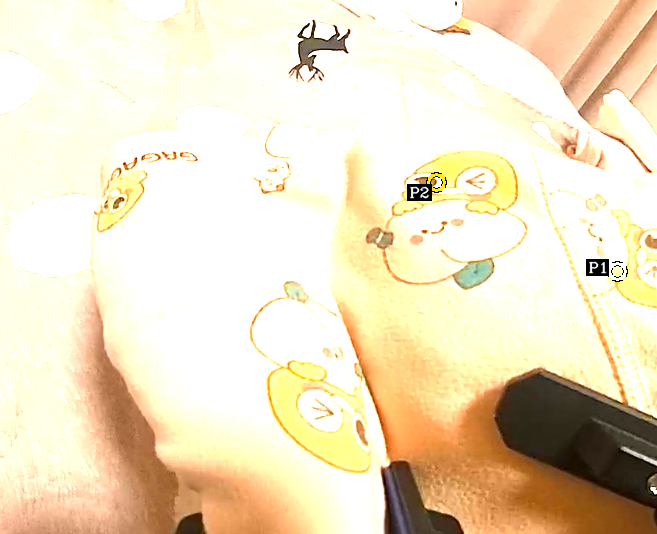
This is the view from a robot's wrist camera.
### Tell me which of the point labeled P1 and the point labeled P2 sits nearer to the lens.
the point labeled P1

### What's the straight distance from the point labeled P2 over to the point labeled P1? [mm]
approx. 68 millimeters

